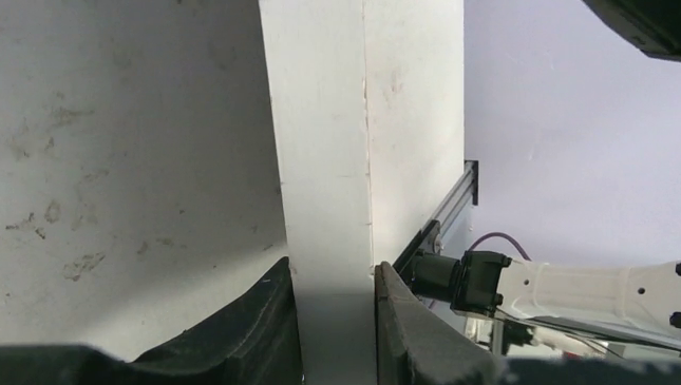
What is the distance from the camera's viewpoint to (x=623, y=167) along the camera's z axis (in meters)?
0.72

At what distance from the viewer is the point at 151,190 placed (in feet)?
0.87

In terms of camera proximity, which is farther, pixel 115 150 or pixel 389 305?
pixel 115 150

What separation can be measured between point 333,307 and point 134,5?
0.21 metres

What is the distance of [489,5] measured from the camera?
717mm

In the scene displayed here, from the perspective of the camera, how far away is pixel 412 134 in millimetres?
584

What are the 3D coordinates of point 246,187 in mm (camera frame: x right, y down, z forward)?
(-68, -3, 333)

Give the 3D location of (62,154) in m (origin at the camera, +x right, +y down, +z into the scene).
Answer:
(-0.132, -0.018, 0.222)

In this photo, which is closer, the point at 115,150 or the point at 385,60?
the point at 115,150

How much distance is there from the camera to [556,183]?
2.576 feet

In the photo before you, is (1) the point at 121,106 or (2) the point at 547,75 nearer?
(1) the point at 121,106

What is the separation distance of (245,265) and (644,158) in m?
0.66

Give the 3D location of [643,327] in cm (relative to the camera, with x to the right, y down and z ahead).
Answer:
(28.4, 12.6, 40.9)

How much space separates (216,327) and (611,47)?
2.447ft

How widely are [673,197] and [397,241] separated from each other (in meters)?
0.47

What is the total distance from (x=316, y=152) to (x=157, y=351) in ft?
0.16

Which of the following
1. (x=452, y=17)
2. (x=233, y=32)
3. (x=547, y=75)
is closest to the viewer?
(x=233, y=32)

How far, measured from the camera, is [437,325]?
0.09m

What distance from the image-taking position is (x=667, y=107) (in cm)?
65.2

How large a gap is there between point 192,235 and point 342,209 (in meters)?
0.22

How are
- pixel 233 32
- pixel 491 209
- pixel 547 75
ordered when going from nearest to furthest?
pixel 233 32 < pixel 547 75 < pixel 491 209

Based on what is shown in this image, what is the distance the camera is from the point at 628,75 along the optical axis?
0.66 m

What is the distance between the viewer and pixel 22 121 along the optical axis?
20.6cm
